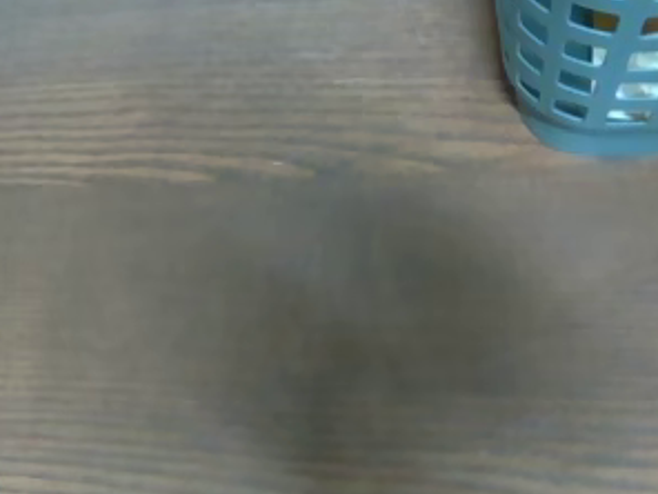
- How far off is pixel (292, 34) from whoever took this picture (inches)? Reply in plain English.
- Looking through the camera, pixel (292, 34) is about 18.7 in away.
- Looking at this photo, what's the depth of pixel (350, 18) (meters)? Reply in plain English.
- The z-distance from the camera to pixel (350, 18) is 0.475 m.
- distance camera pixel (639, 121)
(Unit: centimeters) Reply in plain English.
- In camera coordinates, pixel (639, 121) has a depth of 37.4 cm.
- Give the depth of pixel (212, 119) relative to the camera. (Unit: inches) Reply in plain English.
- The distance between the lens and pixel (212, 119) is 17.6 in.
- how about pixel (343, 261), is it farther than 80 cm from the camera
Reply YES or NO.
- NO.
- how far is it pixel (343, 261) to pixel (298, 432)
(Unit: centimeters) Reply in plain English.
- In the real scene, pixel (343, 261) and pixel (298, 432) are separated by 9.4 cm, point to point.
